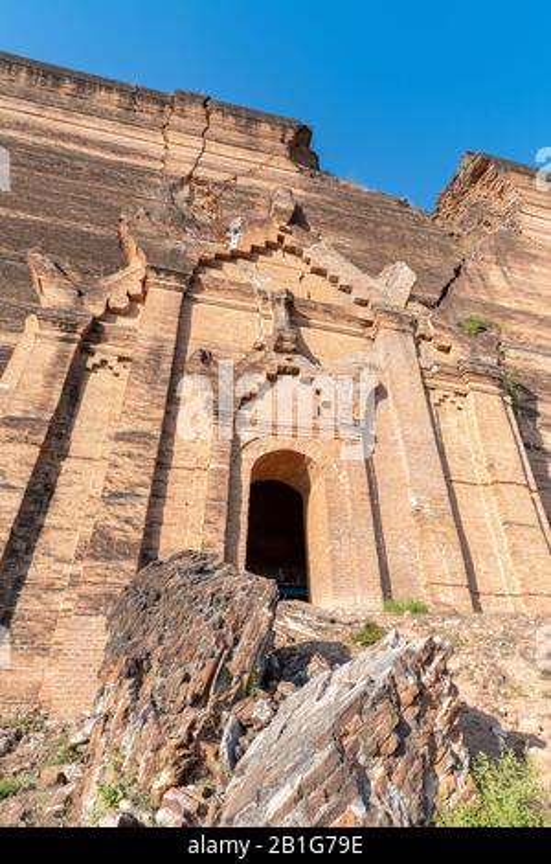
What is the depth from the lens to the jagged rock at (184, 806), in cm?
441.4
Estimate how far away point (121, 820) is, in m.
4.242
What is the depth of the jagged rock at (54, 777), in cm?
555.9
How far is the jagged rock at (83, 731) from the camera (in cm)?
618.8
